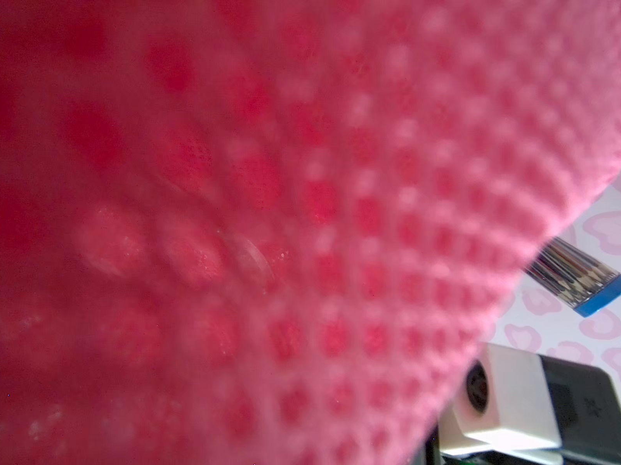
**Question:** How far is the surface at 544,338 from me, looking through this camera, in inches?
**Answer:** 23.8 in

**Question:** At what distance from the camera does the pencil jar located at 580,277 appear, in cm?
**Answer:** 40.2 cm

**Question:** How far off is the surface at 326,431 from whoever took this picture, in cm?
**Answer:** 6.8 cm

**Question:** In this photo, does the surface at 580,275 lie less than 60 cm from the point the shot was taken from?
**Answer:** Yes

